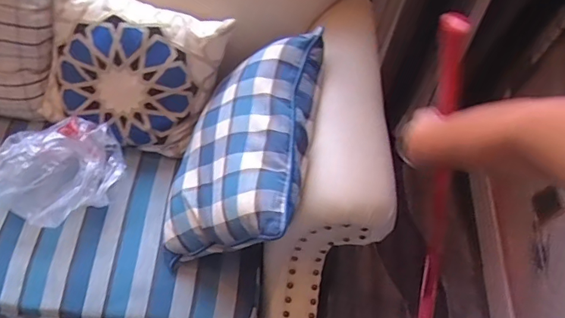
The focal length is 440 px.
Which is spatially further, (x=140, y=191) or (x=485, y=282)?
(x=485, y=282)

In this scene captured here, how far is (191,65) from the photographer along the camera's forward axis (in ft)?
3.111

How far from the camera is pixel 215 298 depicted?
89.5cm

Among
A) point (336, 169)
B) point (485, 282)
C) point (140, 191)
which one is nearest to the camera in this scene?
point (336, 169)

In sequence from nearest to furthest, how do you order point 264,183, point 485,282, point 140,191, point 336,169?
1. point 264,183
2. point 336,169
3. point 140,191
4. point 485,282

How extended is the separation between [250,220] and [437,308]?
0.818m

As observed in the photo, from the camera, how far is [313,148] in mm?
866

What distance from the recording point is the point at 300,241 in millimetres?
906

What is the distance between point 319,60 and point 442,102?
70.4 centimetres

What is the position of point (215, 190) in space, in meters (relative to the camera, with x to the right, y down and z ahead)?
(-0.133, 0.062, 0.830)

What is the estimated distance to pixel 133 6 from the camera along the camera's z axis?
919 millimetres

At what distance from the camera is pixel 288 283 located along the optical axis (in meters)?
0.958

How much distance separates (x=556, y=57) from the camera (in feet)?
3.984

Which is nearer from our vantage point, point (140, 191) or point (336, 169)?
point (336, 169)

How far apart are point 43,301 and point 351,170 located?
2.242 feet

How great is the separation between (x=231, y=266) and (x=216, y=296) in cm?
7.1

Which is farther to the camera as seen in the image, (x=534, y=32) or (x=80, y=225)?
(x=534, y=32)

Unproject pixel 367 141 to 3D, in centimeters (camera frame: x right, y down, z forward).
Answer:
(16.6, -3.3, 92.5)

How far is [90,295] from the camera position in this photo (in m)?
0.851

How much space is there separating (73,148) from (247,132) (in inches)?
15.17

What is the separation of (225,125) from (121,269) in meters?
0.385

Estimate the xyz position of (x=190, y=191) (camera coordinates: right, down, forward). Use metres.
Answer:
(-0.192, 0.067, 0.869)

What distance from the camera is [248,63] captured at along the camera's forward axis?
0.949 m
